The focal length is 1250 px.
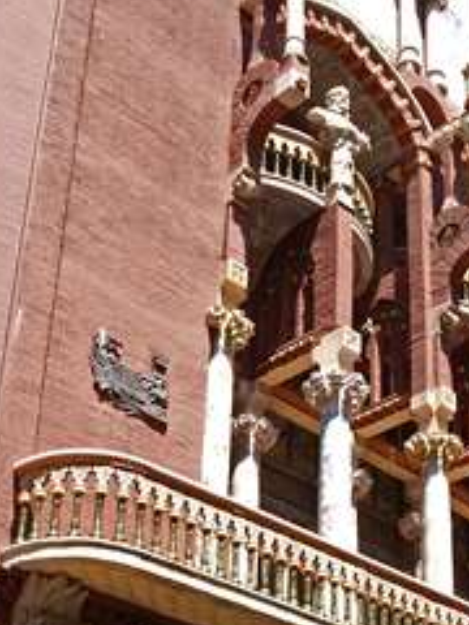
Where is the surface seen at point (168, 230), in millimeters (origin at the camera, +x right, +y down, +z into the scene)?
(-797, -979, 15662)

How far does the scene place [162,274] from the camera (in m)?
15.2

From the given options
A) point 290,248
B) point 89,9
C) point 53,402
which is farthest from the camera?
point 290,248

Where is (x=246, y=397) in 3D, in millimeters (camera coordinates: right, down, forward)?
(170, 1224, 18088)

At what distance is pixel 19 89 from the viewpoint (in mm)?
14698

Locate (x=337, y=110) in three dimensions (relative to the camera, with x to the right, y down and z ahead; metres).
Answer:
(1.53, -2.94, 18.87)

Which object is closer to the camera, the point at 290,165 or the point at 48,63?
the point at 48,63

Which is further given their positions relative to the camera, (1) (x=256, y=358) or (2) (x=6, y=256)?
(1) (x=256, y=358)

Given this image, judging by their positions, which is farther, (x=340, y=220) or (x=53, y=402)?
(x=340, y=220)

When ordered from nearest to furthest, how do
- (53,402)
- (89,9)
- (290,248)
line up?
(53,402)
(89,9)
(290,248)

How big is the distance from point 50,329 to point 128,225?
2.15 m

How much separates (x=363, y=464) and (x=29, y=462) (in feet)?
29.1

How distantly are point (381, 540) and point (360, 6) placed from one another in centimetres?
939

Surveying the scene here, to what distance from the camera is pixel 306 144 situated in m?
18.9

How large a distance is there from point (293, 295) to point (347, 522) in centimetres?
412

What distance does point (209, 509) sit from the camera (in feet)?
40.5

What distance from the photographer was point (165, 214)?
15732 mm

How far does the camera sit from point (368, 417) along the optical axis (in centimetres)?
1878

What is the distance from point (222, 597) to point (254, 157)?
7.95 m

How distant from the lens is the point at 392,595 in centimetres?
1354

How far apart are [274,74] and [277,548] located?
7667 millimetres

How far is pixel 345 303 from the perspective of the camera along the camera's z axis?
1723cm

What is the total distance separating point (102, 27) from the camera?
16305 millimetres
